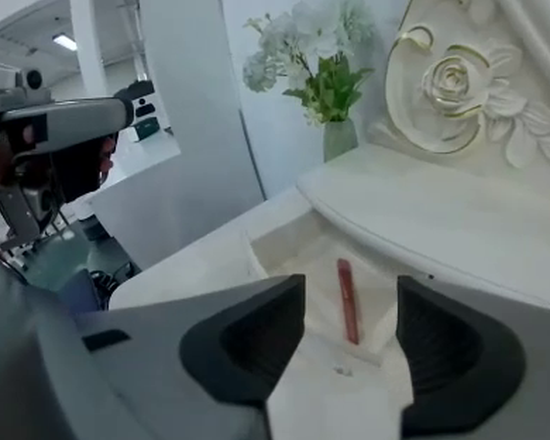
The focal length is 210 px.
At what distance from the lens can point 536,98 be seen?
0.064 metres

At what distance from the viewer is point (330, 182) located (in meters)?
0.219

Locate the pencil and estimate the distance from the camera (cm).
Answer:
[349, 301], 20.7 cm

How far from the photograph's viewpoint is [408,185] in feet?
0.584

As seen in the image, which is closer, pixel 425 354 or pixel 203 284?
pixel 425 354

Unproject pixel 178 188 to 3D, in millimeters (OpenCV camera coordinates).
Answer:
(-353, -103, 789)

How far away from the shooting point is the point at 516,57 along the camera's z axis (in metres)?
0.061

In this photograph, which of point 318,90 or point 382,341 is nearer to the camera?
point 382,341

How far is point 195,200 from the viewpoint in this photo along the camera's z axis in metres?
0.844

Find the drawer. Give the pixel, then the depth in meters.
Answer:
(281,254), 0.244 meters

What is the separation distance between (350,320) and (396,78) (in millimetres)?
259

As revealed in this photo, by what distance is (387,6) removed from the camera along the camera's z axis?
154 mm

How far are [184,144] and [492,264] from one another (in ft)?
2.719

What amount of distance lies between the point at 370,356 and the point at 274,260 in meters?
0.134

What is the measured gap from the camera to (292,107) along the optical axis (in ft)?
1.521

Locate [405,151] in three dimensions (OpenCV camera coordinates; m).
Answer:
(0.154, -0.079, 0.212)

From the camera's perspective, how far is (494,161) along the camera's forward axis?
12.6 centimetres

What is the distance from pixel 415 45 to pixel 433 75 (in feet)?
0.139

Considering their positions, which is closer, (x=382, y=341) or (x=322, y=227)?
(x=382, y=341)
